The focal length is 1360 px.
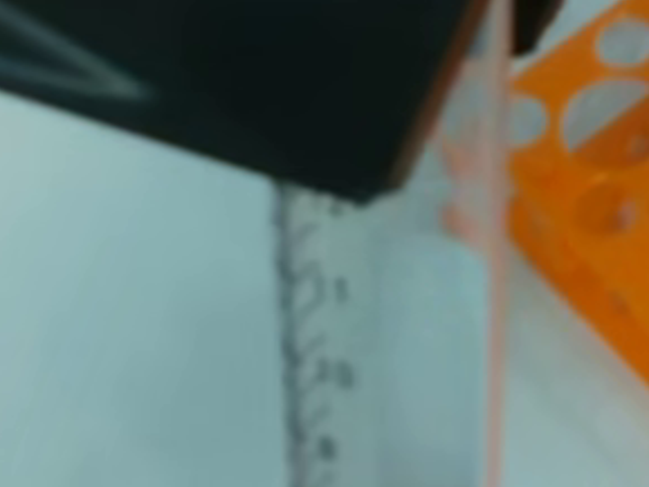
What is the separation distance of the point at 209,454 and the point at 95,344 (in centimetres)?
5.5

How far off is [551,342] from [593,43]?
0.085 metres

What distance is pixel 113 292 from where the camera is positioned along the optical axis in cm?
42.8

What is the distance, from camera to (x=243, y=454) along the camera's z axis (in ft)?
1.281

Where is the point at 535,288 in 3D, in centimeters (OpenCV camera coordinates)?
(6.1, 1.3, 39.0)

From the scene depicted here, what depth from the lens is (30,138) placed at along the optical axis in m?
0.466

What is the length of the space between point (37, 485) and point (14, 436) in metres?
0.019

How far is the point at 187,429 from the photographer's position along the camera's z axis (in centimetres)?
39.9

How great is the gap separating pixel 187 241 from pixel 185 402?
0.054 meters

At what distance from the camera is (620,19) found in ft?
1.146

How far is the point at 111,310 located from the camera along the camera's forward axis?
16.75 inches

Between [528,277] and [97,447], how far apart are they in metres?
0.135

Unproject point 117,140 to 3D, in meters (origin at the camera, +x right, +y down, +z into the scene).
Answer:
(-0.067, -0.034, 0.456)

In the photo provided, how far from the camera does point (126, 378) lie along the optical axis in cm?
41.3

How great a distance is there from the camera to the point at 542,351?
38.1 centimetres

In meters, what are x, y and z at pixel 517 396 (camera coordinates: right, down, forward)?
(0.054, 0.043, 0.377)

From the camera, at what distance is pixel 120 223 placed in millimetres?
440
